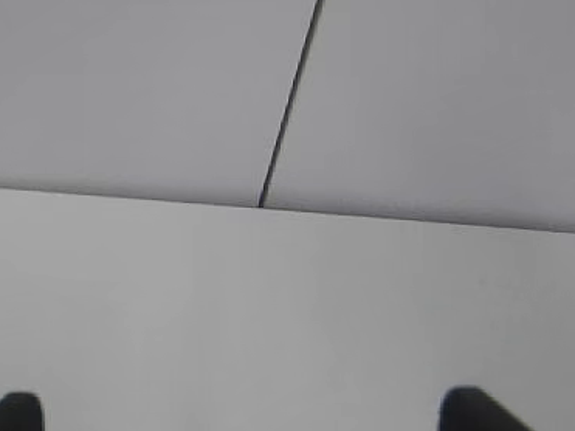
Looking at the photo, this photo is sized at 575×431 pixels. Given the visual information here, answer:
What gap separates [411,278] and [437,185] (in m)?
0.06

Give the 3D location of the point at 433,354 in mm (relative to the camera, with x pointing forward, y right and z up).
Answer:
(428, 80, -77)

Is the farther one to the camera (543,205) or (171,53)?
(543,205)

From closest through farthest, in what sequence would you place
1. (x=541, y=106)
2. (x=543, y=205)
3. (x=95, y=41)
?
(x=95, y=41) < (x=541, y=106) < (x=543, y=205)

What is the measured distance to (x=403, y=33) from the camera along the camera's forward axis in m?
0.38

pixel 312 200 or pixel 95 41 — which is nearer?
pixel 95 41

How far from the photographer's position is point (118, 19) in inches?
14.14

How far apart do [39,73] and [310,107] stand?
142 millimetres

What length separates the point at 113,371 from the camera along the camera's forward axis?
1.250ft

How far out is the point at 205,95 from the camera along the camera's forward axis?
39.8 centimetres

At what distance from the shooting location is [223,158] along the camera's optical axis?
0.43m

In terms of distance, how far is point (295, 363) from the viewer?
0.41m

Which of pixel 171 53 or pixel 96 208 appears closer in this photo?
pixel 171 53

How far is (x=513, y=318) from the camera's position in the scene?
45.7cm

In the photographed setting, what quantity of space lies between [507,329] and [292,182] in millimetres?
150

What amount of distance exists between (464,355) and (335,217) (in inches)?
4.44

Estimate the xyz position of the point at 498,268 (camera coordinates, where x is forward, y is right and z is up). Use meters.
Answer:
(0.481, 0.129, -0.033)

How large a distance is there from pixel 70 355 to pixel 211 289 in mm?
87

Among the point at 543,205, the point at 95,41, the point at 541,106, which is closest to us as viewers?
the point at 95,41

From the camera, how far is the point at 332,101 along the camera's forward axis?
41.0cm

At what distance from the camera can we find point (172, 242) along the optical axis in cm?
44.2

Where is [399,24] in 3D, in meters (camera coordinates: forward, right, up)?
(0.377, 0.054, 0.093)

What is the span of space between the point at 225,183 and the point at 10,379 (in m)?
0.16
